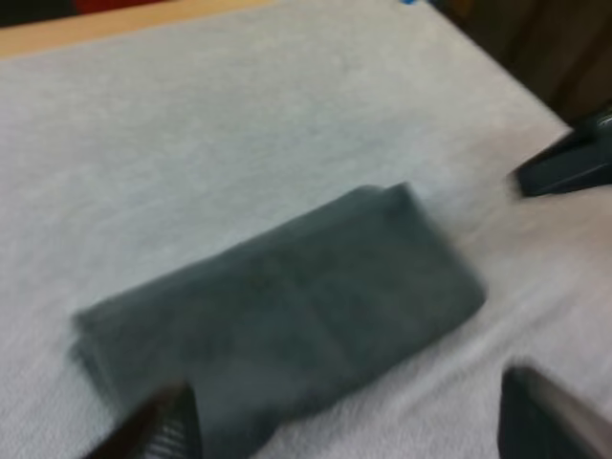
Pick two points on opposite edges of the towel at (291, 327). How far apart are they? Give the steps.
Actual span ≈ 27.8 cm
Edge pixels: (117, 404), (457, 255)
Span in pixels = √((457 − 117)² + (404 − 255)²) = 371 px
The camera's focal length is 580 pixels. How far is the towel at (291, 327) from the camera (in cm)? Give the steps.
Distance from the camera = focal length × actual span ÷ span in pixels = 580 × 27.8 ÷ 371 = 43.5 cm
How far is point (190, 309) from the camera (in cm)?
39.7
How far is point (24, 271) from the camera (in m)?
0.387
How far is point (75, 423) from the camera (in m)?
0.339
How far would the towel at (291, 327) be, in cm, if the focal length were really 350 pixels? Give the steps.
Distance from the camera = focal length × actual span ÷ span in pixels = 350 × 27.8 ÷ 371 = 26.2 cm
